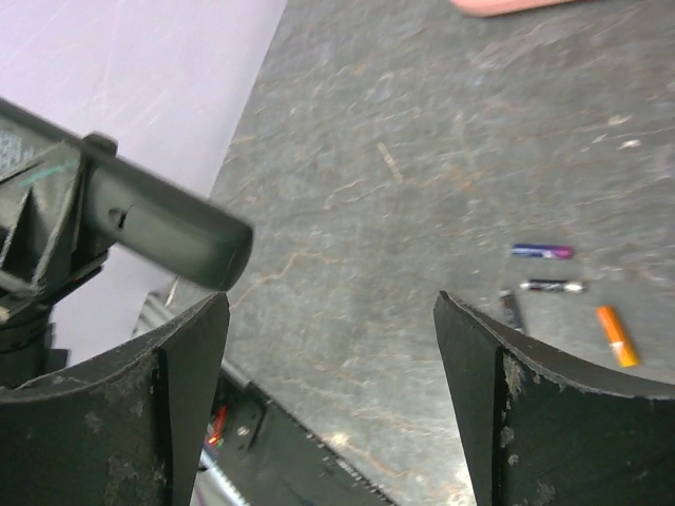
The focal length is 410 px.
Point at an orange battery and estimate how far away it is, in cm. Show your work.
Position in the image: (608, 316)
Edges: (604, 307), (630, 364)
Size in the image = sqrt((630 - 604)^2 + (364 - 307)^2) = 63 px
Real size: about 4.1 cm
Depth = focal length * real size / size in the image = 410 * 4.1 / 63 = 26.7 cm
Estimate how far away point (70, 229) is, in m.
0.215
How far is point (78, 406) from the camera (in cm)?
6.3
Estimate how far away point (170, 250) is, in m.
0.213
